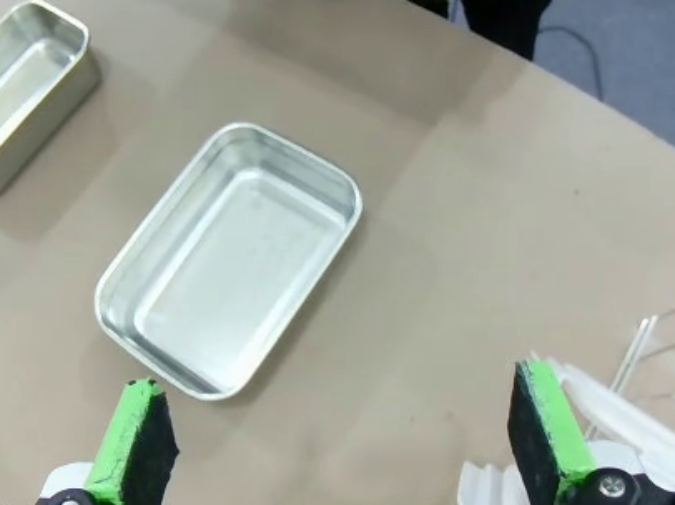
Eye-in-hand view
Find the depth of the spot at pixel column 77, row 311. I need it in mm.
That's 452 millimeters.
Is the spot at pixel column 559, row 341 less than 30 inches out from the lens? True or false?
true
